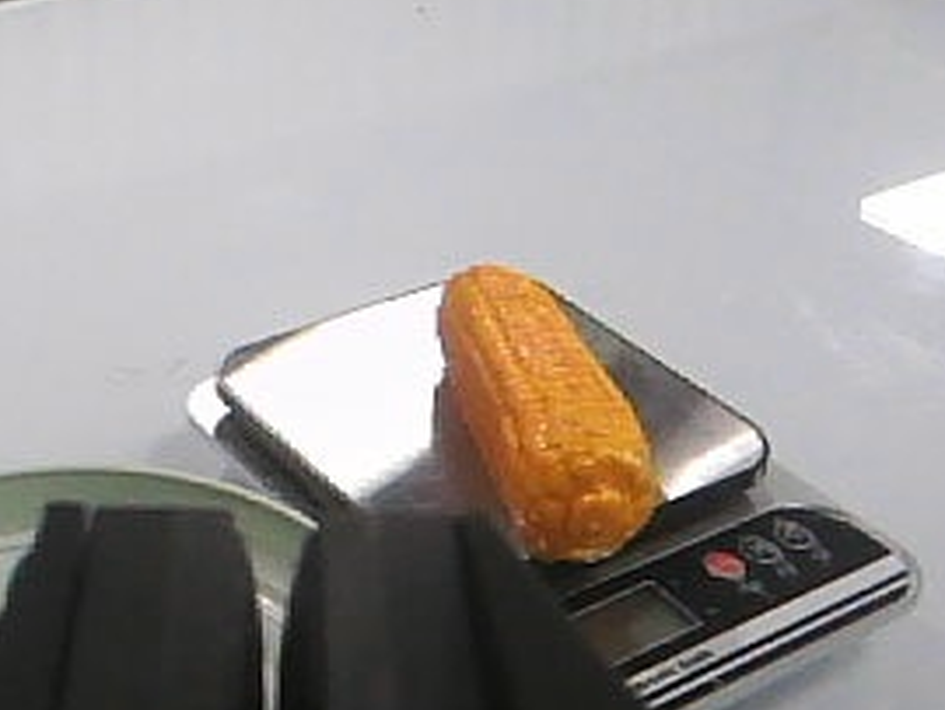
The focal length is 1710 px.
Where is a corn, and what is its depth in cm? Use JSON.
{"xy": [558, 431], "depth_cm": 47.2}
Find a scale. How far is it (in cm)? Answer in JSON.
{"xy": [750, 571], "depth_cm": 50.3}
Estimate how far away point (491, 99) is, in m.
0.866
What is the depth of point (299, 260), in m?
0.715
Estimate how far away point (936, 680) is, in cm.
49.7
